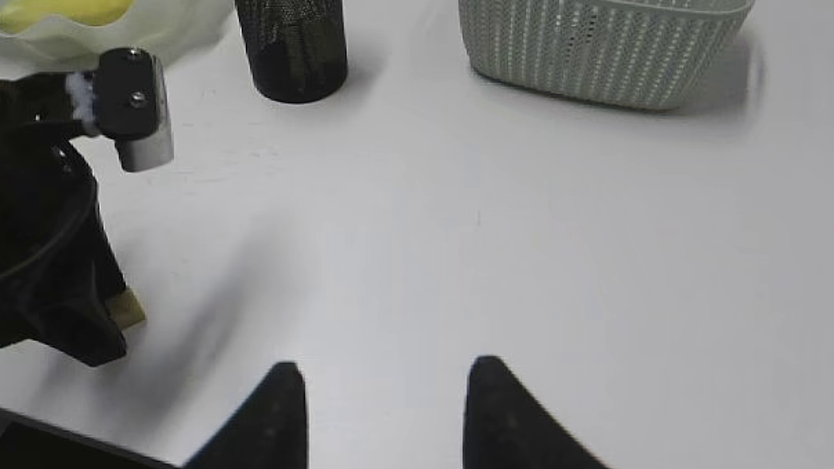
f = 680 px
1. how far ahead of the gripper tips is the basket at (x=627, y=36) along its axis
Report lengths in cm.
37.4 centimeters
2. To line the hand up with the basket at (x=627, y=36), how far left or right, and how far up or down? Report lengths in cm.
right: 16.6 centimeters / up: 2.9 centimeters
